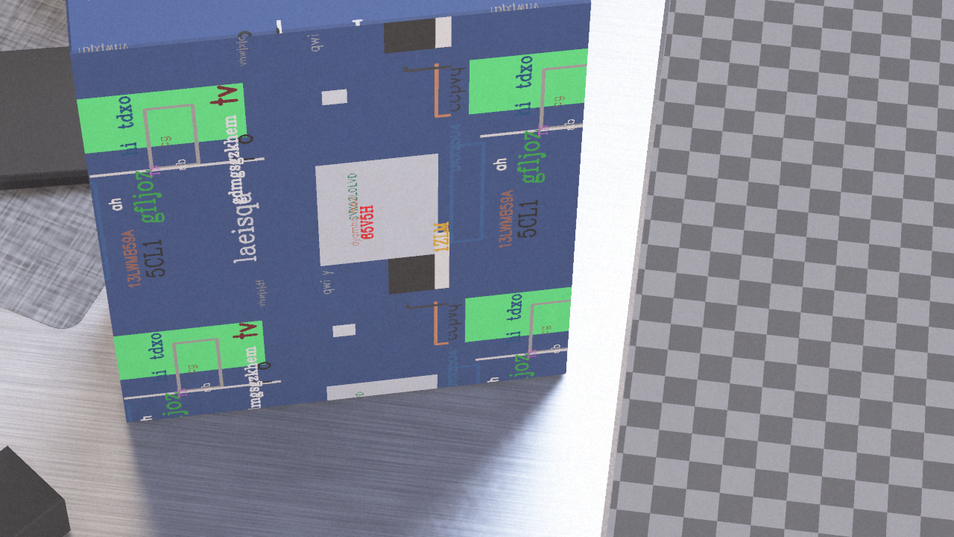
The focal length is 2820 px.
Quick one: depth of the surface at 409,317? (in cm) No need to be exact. 104
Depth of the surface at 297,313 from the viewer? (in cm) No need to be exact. 103
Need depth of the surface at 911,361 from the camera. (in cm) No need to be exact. 187
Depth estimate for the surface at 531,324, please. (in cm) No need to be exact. 105
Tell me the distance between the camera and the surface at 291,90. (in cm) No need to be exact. 93
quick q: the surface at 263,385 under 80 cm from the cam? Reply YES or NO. NO
